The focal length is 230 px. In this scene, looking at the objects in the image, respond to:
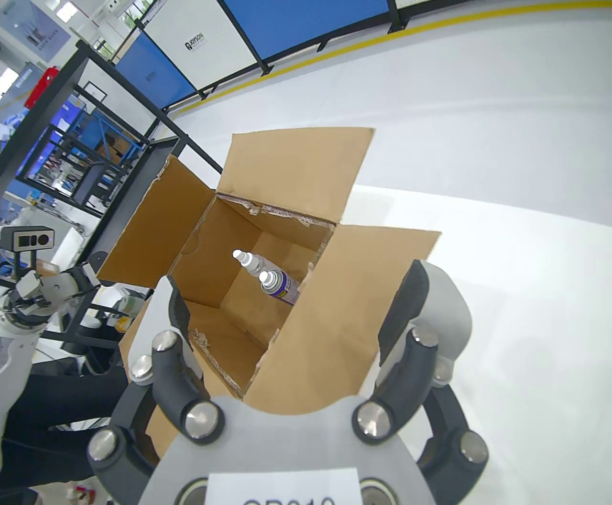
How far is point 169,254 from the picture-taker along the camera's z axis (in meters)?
0.429

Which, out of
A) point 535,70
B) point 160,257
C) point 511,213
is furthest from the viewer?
point 535,70

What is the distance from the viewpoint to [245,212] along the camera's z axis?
0.458 metres

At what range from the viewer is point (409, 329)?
0.248 ft

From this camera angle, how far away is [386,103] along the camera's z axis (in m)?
1.364

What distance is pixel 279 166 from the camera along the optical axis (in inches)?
14.01

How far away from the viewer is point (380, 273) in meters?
0.205

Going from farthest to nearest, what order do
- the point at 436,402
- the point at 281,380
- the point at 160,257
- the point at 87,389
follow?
the point at 87,389 → the point at 160,257 → the point at 281,380 → the point at 436,402

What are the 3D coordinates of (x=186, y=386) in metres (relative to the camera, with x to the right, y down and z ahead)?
(-0.033, 0.038, 0.066)

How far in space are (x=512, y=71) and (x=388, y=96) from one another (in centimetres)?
62.6

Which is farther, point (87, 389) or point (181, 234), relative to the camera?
point (87, 389)

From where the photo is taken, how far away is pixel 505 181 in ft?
2.798

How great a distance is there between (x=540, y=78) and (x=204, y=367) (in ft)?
5.554

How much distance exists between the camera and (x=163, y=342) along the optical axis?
0.256 feet

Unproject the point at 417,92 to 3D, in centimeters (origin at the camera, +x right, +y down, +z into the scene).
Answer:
(67.0, -94.7, 127.9)

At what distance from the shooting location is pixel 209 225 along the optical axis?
1.517ft

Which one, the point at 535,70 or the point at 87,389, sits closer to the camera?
the point at 87,389

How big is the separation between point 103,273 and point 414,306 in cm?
45.3

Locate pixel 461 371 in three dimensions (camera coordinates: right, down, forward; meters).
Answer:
(0.200, 0.147, 0.283)

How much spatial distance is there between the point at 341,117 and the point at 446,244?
147.5cm

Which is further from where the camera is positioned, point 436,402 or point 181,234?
point 181,234

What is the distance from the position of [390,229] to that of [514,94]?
138.8cm

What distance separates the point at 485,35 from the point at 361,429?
2047 mm
